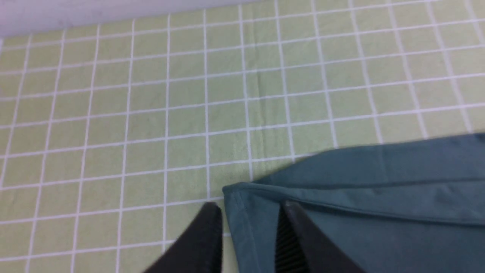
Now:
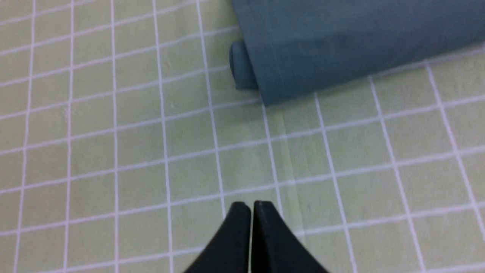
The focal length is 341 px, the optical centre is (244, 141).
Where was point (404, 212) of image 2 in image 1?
out of view
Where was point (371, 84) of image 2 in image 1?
out of view
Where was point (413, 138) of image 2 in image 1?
out of view
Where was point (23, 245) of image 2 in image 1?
out of view
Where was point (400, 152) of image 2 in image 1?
out of view
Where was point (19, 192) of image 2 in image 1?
out of view
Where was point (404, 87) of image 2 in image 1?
out of view
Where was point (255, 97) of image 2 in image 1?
out of view
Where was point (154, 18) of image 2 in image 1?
out of view
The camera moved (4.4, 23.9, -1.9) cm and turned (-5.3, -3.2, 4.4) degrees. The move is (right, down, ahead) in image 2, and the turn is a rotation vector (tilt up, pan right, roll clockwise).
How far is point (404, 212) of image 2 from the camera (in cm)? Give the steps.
Same point in image 1: out of view, so can't triangulate
Estimated depth ≈ 26.0 cm
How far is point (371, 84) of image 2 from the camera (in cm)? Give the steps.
Same point in image 1: out of view, so can't triangulate
Estimated depth ≈ 29.4 cm
